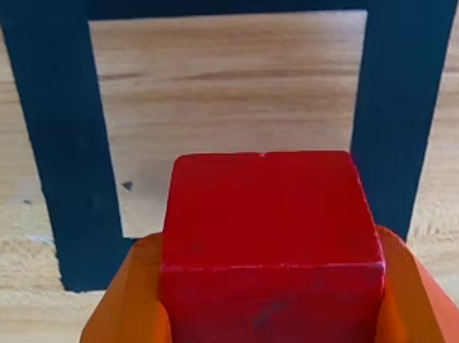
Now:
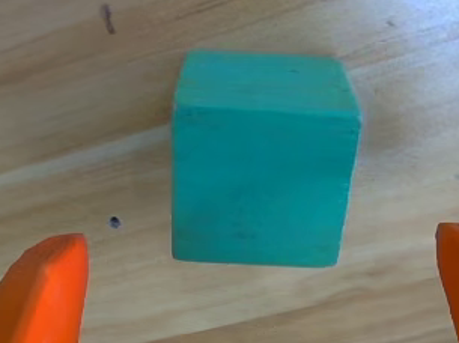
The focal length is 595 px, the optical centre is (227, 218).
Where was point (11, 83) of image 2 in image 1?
out of view
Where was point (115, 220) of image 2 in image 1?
out of view
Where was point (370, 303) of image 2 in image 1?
out of view
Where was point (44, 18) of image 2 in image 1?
out of view
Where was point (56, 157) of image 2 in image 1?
out of view
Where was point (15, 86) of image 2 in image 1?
out of view
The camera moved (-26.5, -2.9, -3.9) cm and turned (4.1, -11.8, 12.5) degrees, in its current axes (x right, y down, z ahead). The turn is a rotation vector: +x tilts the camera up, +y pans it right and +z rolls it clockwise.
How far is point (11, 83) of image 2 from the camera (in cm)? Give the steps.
Same point in image 1: out of view, so can't triangulate
Estimated depth ≈ 16.5 cm
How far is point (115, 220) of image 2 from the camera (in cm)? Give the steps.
Same point in image 1: out of view, so can't triangulate
Estimated depth ≈ 18.9 cm
